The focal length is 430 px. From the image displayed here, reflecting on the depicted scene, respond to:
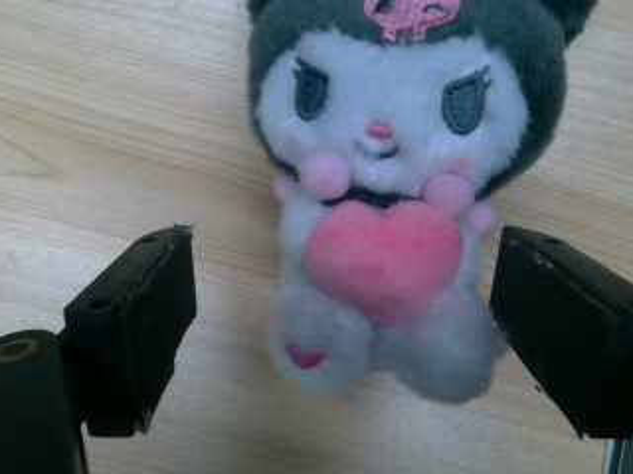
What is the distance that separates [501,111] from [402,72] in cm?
2.2

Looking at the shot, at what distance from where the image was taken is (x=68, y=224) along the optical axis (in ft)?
0.424

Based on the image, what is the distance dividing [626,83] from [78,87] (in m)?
0.170

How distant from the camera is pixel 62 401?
0.053 m

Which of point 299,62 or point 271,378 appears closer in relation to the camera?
point 299,62

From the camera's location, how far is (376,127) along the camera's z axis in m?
0.088

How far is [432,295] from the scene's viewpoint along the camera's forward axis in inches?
3.30

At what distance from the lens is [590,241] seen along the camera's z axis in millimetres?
139

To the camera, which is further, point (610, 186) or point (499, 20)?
point (610, 186)

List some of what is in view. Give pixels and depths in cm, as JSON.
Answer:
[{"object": "small grey-and-white plush doll", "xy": [398, 186], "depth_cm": 9.1}]

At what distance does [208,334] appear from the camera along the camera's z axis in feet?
0.438

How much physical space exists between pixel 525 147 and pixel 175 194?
9.6 cm

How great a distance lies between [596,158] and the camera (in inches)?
5.42

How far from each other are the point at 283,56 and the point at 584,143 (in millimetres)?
103

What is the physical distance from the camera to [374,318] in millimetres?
86

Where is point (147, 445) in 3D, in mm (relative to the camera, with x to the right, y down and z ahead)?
(-54, 66, 135)

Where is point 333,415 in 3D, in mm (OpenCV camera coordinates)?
(5, 57, 138)
